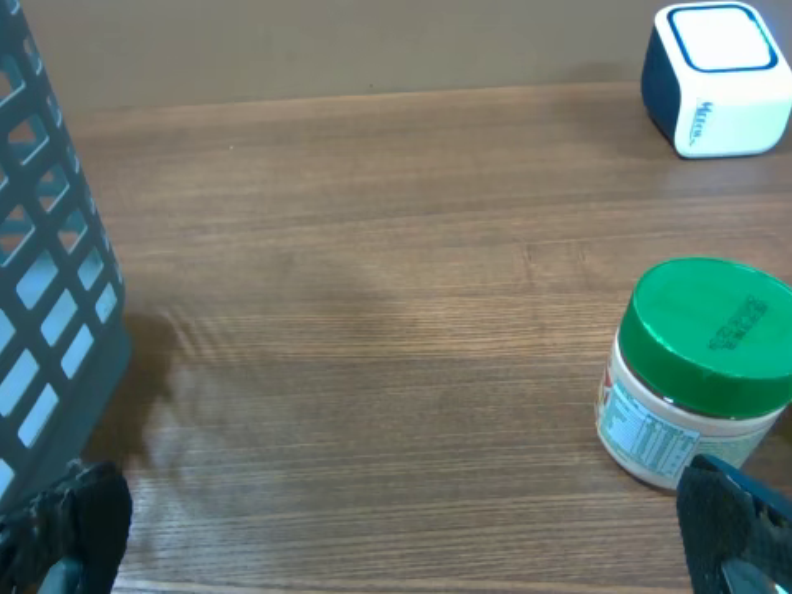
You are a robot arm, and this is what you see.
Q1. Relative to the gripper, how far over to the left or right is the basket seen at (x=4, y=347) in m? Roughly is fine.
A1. Left by 0.16 meters.

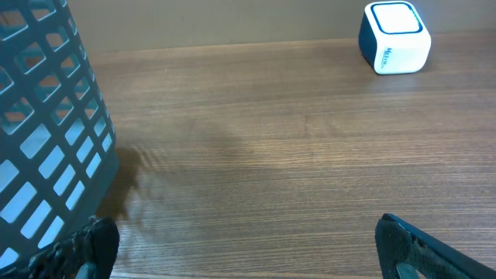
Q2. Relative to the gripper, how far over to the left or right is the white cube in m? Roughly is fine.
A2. Right by 0.24 meters.

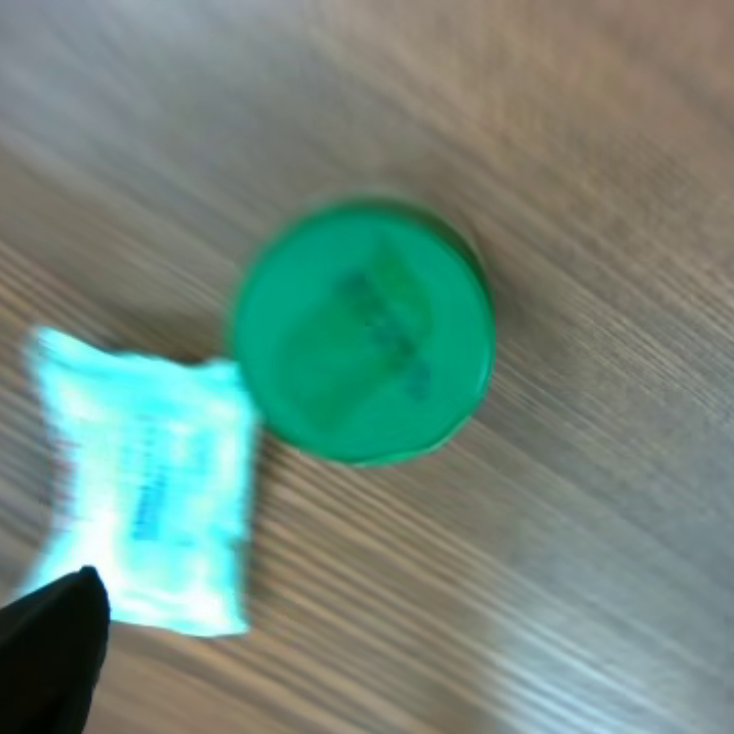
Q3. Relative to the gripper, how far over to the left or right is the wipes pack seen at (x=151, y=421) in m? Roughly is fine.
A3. Left by 0.09 meters.

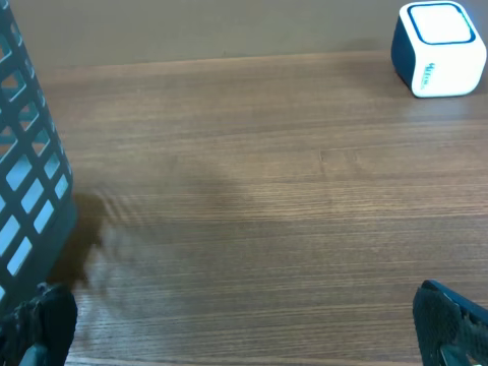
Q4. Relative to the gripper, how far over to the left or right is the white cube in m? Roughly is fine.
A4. Right by 0.24 meters.

